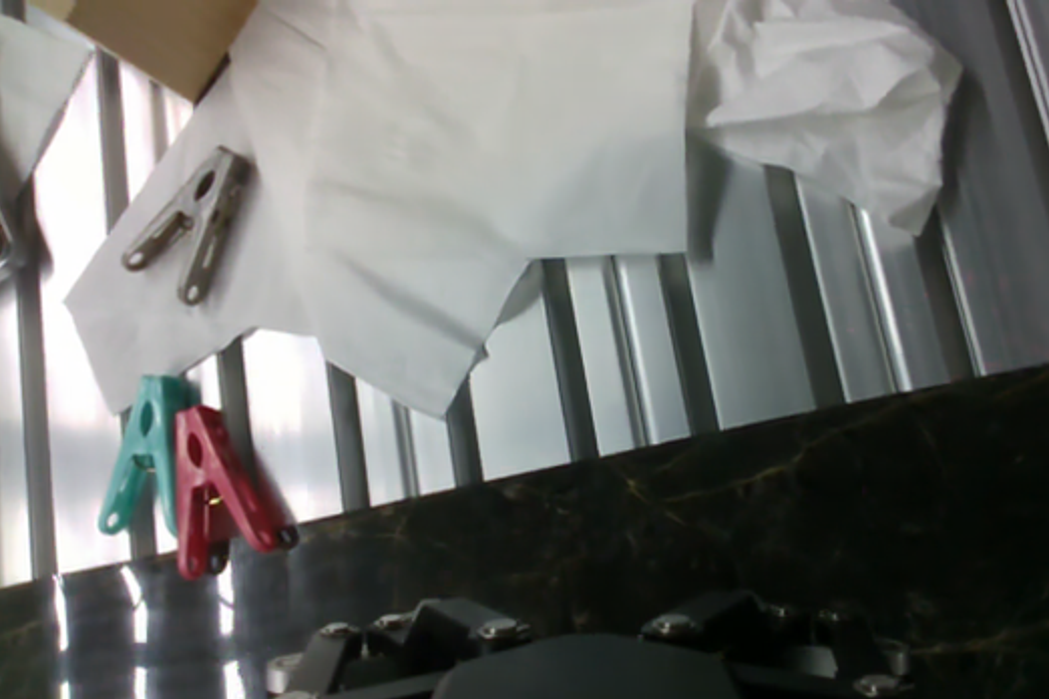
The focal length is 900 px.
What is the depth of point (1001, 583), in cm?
26.5
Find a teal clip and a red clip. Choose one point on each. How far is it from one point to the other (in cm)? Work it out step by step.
Teal clip: pixel (147, 452), depth: about 31.1 cm
Red clip: pixel (216, 485), depth: about 30.9 cm
Gap across the image: about 2.6 cm
Depth gap = 31.1 - 30.9 = 0.2 cm
Total distance = sqrt(gap across the image^2 + depth gap^2) = sqrt(2.6^2 + 0.2^2) = 2.6 cm
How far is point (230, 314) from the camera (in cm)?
32.4
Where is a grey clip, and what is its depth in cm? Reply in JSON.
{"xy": [201, 209], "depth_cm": 31.9}
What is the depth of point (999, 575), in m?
0.266
